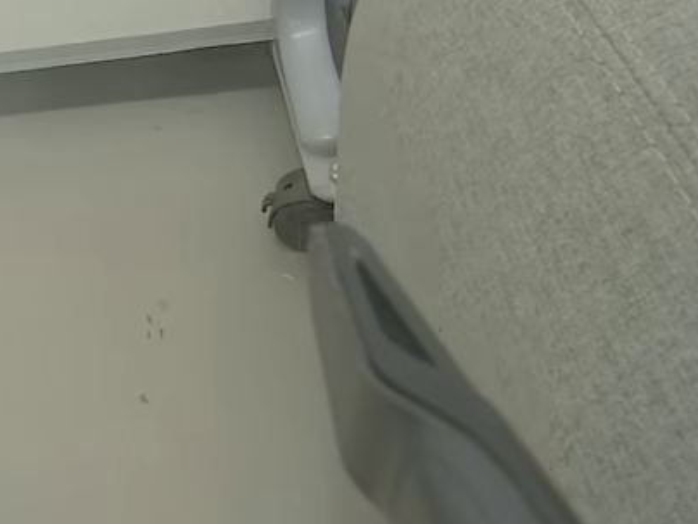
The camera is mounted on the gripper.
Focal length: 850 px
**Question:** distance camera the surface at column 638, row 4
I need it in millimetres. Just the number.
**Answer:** 244

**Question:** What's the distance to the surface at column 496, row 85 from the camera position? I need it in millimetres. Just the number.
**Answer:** 267

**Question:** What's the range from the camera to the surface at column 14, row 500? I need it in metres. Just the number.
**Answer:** 0.48

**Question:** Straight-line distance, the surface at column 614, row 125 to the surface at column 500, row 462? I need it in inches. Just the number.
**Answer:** 6

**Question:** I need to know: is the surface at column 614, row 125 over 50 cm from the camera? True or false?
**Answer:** false

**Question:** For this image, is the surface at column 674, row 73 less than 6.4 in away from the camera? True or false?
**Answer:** false

